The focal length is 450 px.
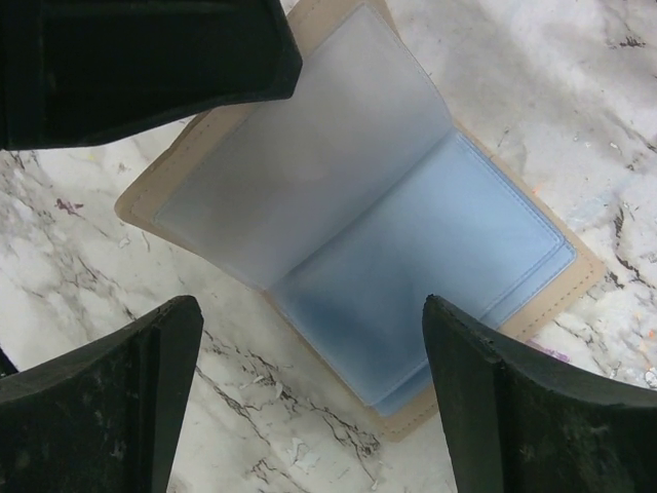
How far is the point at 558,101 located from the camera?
164 mm

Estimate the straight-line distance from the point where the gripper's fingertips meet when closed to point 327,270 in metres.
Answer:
0.029

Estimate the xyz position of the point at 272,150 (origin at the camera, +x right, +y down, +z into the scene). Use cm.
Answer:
(-1.8, -3.1, 14.2)

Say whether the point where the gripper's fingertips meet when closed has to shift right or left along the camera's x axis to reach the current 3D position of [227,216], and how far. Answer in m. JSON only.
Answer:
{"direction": "left", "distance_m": 0.027}

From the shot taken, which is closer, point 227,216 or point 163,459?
point 163,459

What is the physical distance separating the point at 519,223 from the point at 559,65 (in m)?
0.060

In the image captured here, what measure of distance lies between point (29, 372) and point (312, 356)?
114mm

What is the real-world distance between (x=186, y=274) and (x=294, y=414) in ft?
0.249

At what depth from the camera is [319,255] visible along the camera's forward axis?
0.175 meters

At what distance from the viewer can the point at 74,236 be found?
0.671 ft

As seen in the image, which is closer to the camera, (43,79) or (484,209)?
(43,79)

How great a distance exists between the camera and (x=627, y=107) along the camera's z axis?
0.160 meters

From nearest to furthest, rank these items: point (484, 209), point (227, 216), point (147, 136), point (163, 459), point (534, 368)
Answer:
point (534, 368), point (163, 459), point (227, 216), point (484, 209), point (147, 136)

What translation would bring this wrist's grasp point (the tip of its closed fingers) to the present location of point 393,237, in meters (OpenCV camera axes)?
(0.031, -0.023, 0.022)

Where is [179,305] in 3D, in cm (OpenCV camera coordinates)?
(-4.4, 1.7, 13.1)

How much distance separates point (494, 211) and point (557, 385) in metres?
0.103

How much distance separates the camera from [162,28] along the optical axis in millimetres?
89

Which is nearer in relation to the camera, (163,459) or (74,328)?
(163,459)

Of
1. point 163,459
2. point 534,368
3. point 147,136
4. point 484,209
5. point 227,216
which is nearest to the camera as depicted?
point 534,368

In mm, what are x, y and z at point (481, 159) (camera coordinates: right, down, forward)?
(58, -33, 168)

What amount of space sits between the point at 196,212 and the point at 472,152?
0.337 feet

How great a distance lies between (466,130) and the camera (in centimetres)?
17.0

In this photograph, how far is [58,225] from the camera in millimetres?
206

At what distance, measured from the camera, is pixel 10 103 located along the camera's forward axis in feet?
0.212

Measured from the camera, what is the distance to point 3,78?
0.204 ft

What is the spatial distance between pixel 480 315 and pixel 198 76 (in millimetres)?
129

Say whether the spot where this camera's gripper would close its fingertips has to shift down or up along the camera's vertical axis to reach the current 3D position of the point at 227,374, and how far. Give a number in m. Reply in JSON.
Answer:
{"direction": "down", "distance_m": 0.036}
